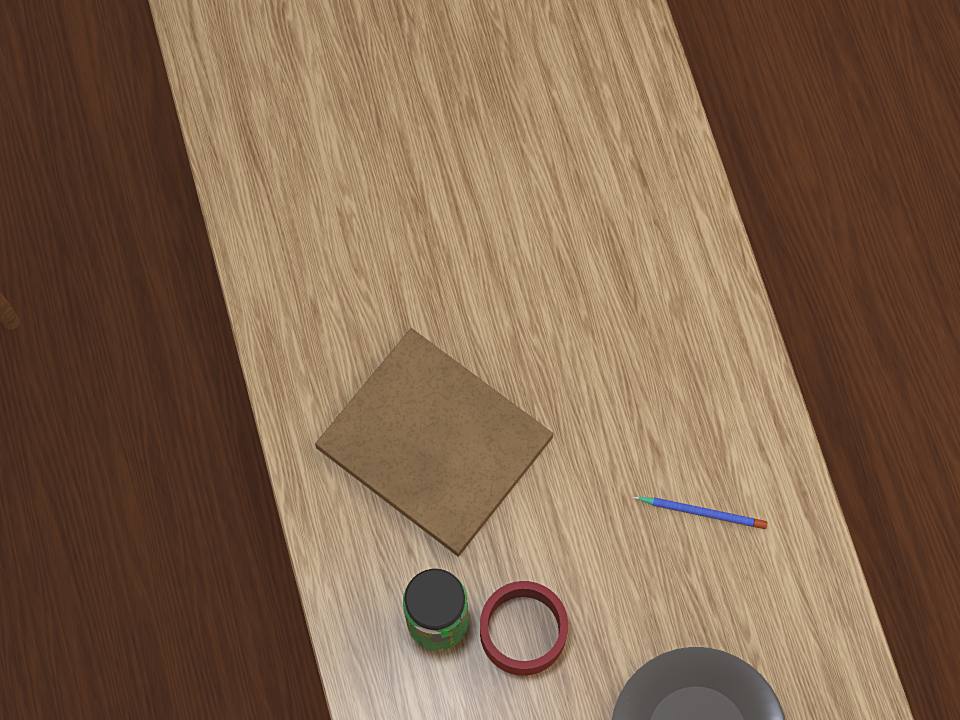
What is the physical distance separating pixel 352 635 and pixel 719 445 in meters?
0.452

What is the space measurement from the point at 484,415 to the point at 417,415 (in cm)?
7.3

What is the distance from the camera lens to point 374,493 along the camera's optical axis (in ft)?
6.924

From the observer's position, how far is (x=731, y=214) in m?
2.208

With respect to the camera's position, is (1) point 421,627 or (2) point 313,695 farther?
(2) point 313,695

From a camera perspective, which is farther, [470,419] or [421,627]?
[470,419]

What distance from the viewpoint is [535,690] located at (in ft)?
6.712

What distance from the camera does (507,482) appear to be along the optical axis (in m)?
2.091

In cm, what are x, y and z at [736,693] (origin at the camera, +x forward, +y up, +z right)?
(203.7, -35.2, 27.1)

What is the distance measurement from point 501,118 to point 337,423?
0.416 m

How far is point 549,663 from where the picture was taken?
2026mm

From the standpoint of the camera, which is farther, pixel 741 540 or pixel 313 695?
pixel 313 695

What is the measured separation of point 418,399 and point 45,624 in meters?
1.126

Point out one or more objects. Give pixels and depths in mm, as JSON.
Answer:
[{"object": "box", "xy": [434, 441], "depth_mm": 2105}]

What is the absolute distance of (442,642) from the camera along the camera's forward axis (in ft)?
6.579

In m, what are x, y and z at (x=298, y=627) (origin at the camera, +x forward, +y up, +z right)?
(2.992, -0.415, -0.281)

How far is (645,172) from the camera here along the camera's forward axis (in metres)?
2.224

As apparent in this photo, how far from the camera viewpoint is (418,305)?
2.176m
